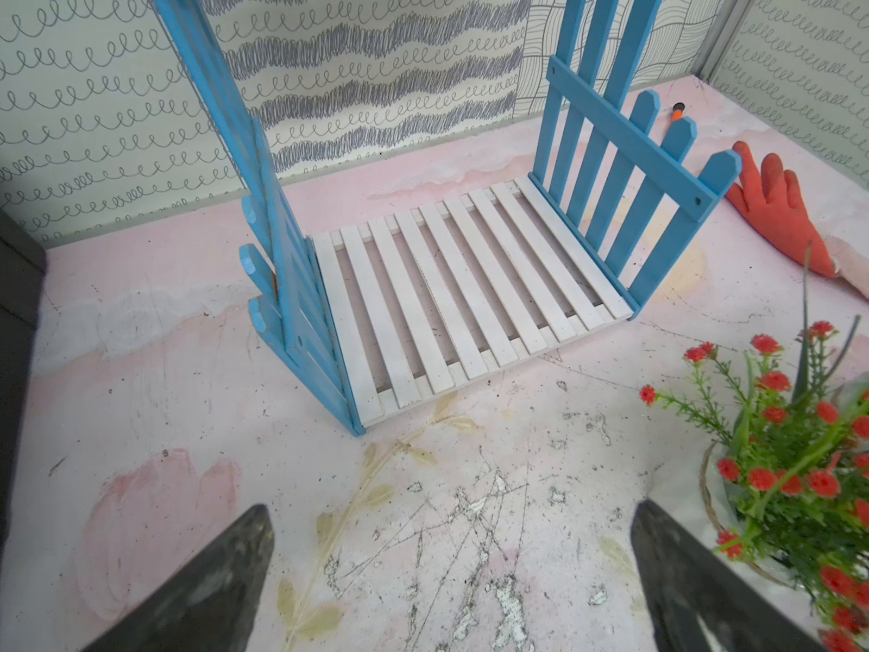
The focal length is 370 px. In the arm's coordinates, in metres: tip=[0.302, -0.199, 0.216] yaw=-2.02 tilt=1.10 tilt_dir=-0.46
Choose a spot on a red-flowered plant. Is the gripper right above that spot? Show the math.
Red-flowered plant: pixel (852, 476)
Spot straight below the gripper: (452, 575)
Gap right in the picture ≈ 0.165 m
Gap up in the picture ≈ 0.023 m
Picture right, in the arm's axes = (cos(yaw), sin(yaw)) = (cos(-2.02), sin(-2.02)) = (-0.434, -0.901)
Picture up, in the arm's axes = (-sin(yaw), cos(yaw)) = (0.901, -0.434)
Move = gap right * picture right + gap up * picture up = 0.165 * (-0.434, -0.901) + 0.023 * (0.901, -0.434) = (-0.051, -0.159) m
Goal = tip + move = (0.302, -0.199) + (-0.051, -0.159) = (0.251, -0.358) m
Distance to move = sqrt((-0.051)^2 + (-0.159)^2) = 0.167 m
Lined up (within 0.02 m)? 0.167 >= 0.02, so no
